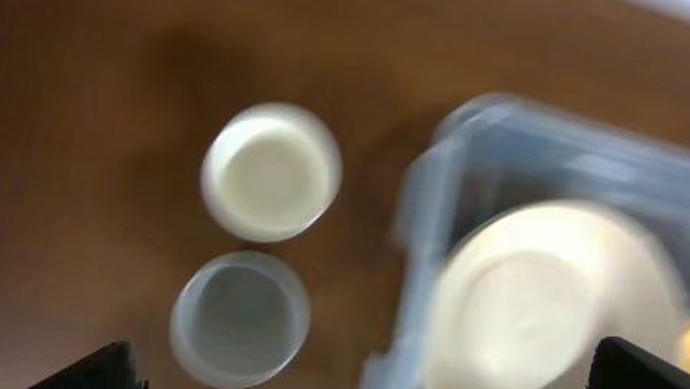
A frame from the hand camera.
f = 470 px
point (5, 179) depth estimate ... 14 inches.
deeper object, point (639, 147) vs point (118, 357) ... Point (639, 147).
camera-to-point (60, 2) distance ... 14 inches.
